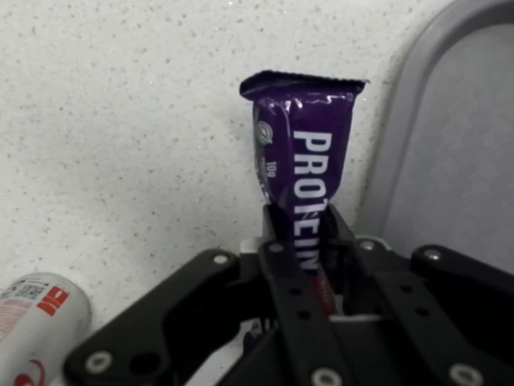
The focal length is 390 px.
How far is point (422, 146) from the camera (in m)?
0.221
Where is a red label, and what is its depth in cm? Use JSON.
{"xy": [57, 295], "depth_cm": 24.2}
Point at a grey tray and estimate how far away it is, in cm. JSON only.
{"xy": [467, 193], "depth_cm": 22.8}
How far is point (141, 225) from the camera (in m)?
0.249
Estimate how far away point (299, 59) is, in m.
0.214
